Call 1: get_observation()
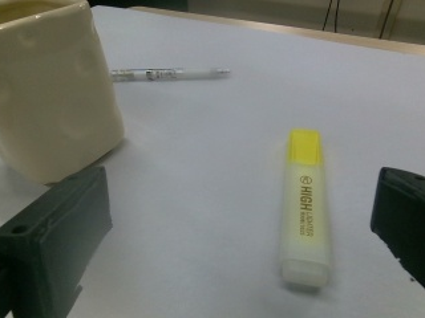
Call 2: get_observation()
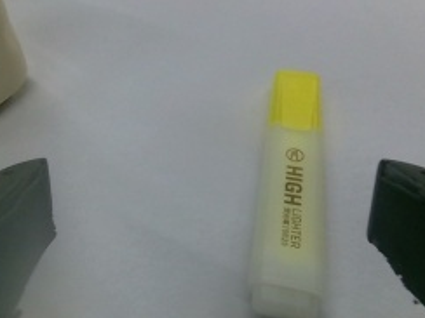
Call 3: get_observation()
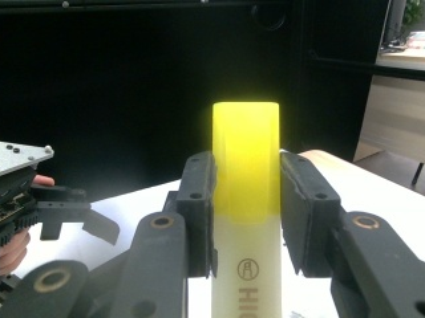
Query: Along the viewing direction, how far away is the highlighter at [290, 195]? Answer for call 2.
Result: about 149 millimeters
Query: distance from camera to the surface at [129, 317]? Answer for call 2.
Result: about 131 millimeters
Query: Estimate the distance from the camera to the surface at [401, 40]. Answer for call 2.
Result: about 235 millimeters
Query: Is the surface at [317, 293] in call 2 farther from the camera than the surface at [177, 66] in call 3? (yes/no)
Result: no
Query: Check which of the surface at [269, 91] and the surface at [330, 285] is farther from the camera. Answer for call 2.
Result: the surface at [269, 91]
